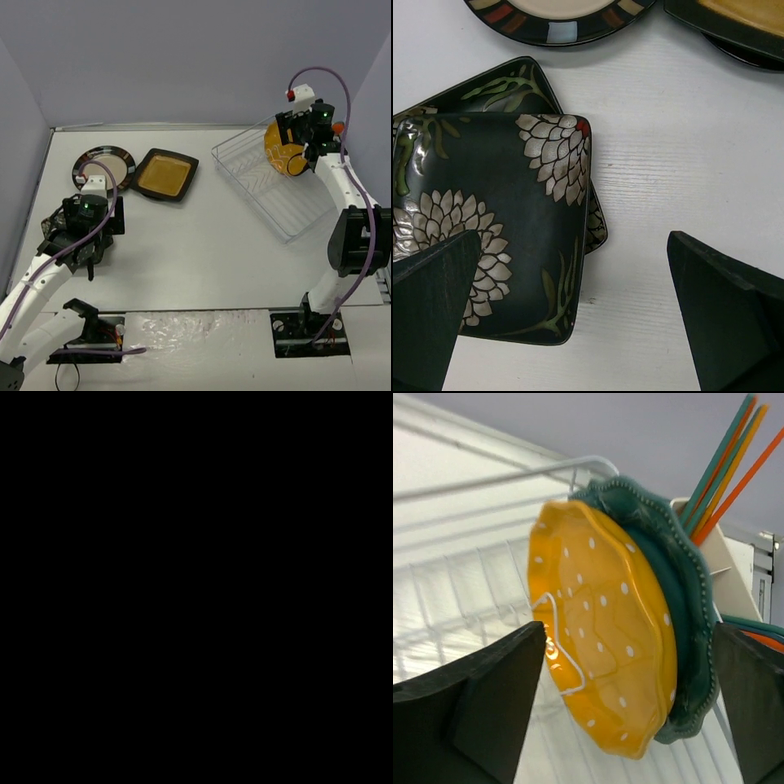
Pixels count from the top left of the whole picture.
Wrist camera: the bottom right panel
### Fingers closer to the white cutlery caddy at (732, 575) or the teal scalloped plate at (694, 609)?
the teal scalloped plate

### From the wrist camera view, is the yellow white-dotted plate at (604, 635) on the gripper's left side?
yes

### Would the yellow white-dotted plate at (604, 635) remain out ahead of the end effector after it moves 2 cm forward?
yes

